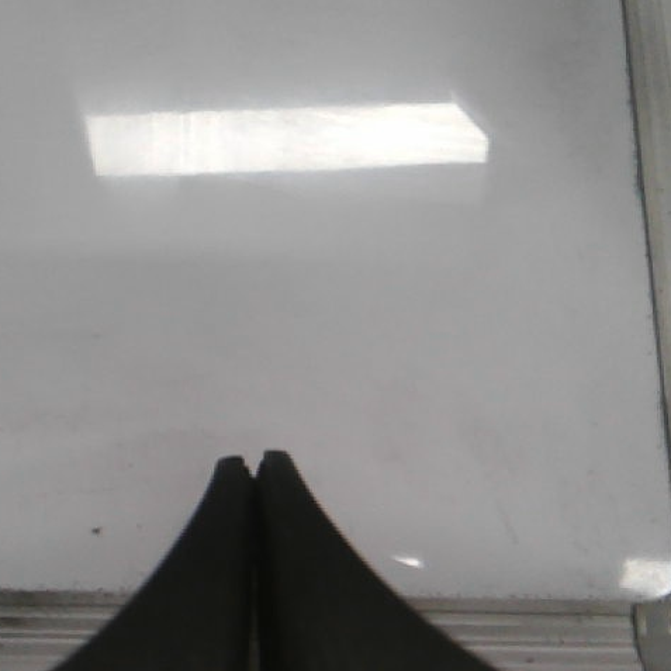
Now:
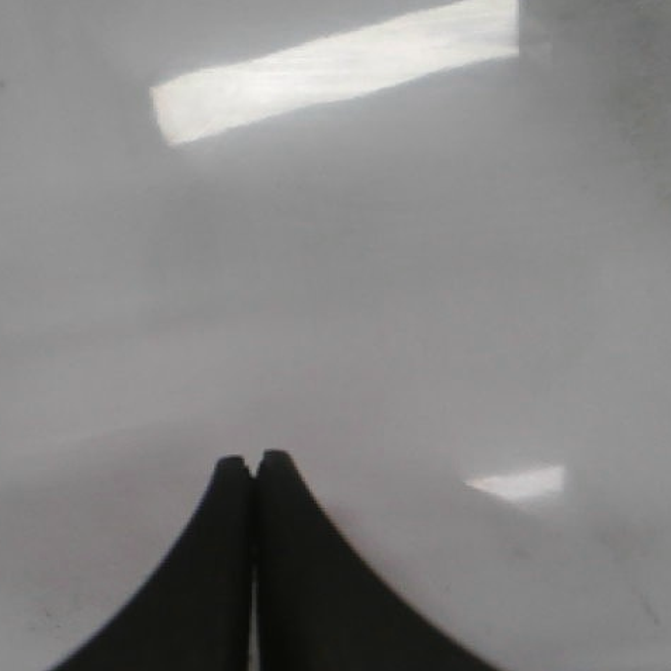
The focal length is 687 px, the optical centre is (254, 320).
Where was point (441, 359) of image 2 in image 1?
[348, 272]
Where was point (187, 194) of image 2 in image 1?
[126, 65]
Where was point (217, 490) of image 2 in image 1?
on the gripper
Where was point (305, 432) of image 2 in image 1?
[201, 321]
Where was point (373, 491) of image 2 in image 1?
[258, 392]
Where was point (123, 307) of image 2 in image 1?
[33, 162]
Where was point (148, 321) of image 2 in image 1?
[57, 181]
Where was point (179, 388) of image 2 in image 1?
[76, 255]
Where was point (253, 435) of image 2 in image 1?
[146, 315]
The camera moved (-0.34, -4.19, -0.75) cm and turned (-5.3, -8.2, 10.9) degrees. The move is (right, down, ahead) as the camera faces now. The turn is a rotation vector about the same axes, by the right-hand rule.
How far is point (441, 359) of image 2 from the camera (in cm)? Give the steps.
Same point in image 1: (348, 272)
Lens distortion: small
Without the rotation = (348, 272) rotated by (5.3, 8.2, -10.9) degrees = (435, 178)
Parallax in y = 178 - 359 = -181 px
Pixels from centre = 178 - 320 = -142 px
Depth = (focal length · move down - pixels from centre · move ahead) / parallax = (687 · (-4.19) - (-142) · (-0.75)) / (-181) = (-2878.53 - 106.5) / (-181) = -2985.03 / (-181) = 16.5 cm
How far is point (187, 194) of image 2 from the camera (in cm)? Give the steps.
Same point in image 1: (126, 65)
Lens distortion: small
Without the rotation = (126, 65) rotated by (5.3, 8.2, -10.9) degrees = (170, 17)
Parallax in y = 17 - 194 = -177 px
Pixels from centre = 17 - 320 = -303 px
Depth = (focal length · move down - pixels from centre · move ahead) / parallax = (687 · (-4.19) - (-303) · (-0.75)) / (-177) = (-2878.53 - 227.25) / (-177) = -3105.78 / (-177) = 17.5 cm
